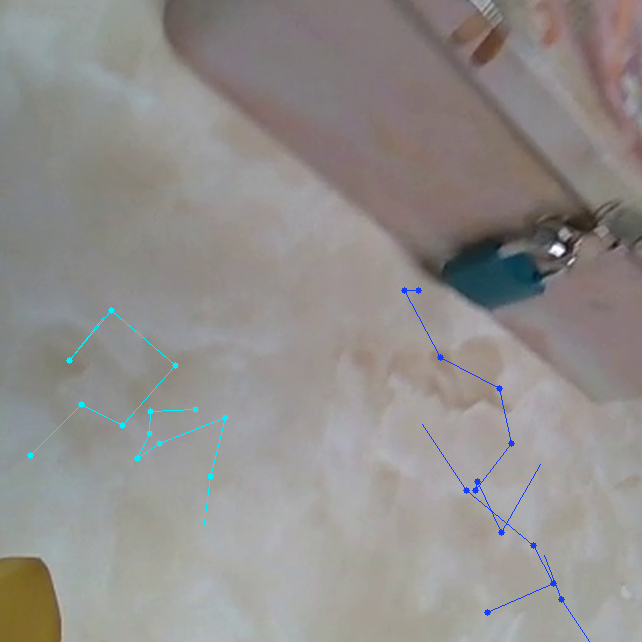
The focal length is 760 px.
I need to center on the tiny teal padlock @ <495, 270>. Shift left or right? right
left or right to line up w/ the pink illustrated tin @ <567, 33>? right
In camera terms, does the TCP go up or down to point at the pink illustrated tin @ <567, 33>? up
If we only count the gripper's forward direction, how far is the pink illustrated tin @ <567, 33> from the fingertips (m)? 0.133
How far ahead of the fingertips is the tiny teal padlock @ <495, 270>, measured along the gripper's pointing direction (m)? 0.150
